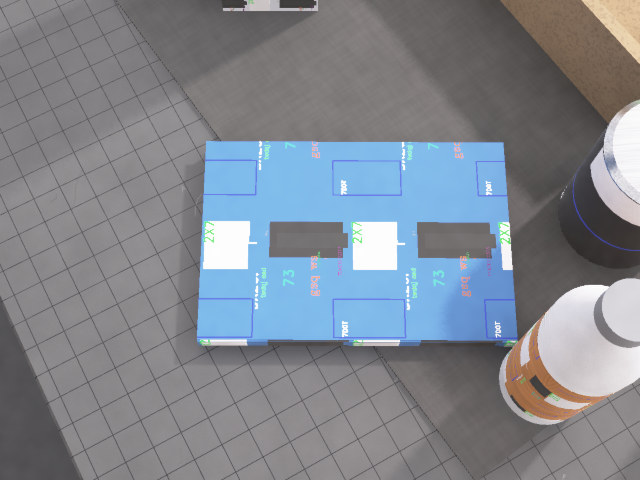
more distant: the book located at (355, 245) or the bottle located at (575, 353): The book
the surface at (46, 47) depth: 66.3 centimetres
range to the surface at (624, 101): 61.1 centimetres
the surface at (390, 186) depth from viewpoint: 61.2 centimetres
range to the surface at (423, 171): 61.5 centimetres
the surface at (427, 0) depth from viewpoint: 67.6 centimetres
point-to-point distance the surface at (207, 195)–the bottle located at (575, 353): 27.2 centimetres
sensor-to-surface at (630, 159) distance: 51.3 centimetres
